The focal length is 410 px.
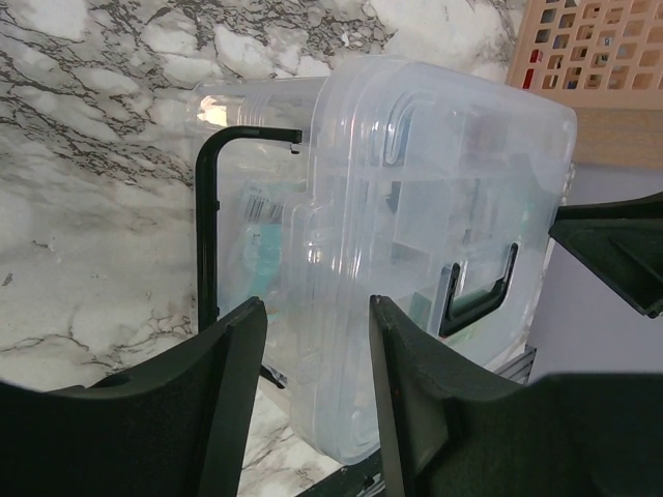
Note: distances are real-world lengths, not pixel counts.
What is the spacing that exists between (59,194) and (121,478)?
0.557 feet

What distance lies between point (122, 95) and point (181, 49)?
39 millimetres

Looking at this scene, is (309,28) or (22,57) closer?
(22,57)

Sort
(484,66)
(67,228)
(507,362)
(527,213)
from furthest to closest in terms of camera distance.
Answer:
(507,362), (484,66), (527,213), (67,228)

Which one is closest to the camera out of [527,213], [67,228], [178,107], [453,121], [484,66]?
[453,121]

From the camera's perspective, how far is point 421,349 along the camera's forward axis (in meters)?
0.092

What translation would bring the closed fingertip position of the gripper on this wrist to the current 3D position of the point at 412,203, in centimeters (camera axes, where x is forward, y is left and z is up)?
(0.6, -3.7, 3.8)

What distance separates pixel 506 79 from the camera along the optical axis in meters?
0.456

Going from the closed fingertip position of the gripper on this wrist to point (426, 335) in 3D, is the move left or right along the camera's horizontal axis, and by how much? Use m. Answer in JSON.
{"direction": "right", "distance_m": 0.030}

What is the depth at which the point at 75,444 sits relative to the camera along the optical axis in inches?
1.83

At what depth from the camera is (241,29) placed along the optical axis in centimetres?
22.3

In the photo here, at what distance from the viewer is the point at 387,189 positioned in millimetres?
144

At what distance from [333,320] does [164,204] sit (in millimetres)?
128

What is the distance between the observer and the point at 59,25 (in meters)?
0.167

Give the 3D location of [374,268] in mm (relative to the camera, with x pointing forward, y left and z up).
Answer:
(148, -14, -5)

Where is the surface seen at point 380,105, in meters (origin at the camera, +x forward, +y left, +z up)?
(0.131, -0.015, 0.048)

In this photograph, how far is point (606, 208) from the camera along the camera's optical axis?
0.299 meters

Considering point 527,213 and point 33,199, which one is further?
point 527,213

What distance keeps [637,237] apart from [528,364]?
676mm

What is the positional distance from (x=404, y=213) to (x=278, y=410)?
241 millimetres

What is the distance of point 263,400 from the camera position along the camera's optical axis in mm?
318

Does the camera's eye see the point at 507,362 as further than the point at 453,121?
Yes

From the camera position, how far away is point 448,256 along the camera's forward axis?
0.186m

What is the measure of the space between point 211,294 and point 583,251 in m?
0.246

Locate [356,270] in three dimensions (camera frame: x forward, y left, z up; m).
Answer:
(0.142, -0.007, -0.006)

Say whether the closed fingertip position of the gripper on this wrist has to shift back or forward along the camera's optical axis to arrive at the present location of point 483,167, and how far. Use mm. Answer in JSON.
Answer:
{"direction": "forward", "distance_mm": 41}

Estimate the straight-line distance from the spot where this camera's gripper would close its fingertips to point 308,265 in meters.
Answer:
0.017
